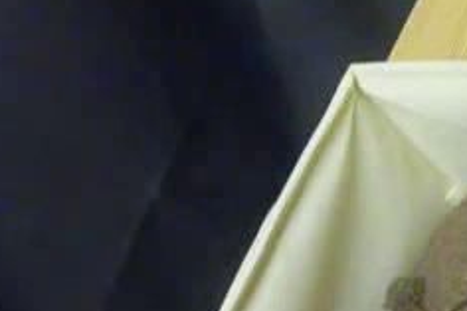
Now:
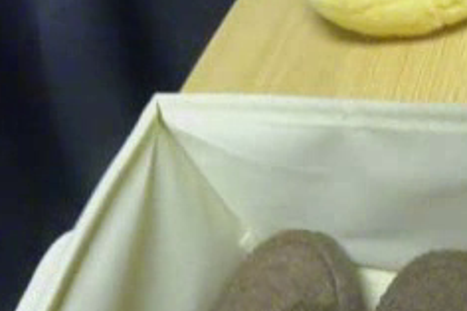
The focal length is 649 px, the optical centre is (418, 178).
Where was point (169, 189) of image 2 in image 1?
[370, 151]
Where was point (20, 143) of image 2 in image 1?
[251, 107]
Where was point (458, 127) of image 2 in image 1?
out of view
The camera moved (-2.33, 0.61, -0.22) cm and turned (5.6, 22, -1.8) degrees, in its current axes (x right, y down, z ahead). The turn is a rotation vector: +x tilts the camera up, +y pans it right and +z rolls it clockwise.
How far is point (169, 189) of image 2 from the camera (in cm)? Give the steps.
In image 1: (370, 151)
Lens distortion: too large to triangulate
Estimated depth ≈ 27.8 cm
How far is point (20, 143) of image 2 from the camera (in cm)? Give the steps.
In image 1: (251, 107)
Lens distortion: too large to triangulate
Estimated depth ≈ 70.7 cm
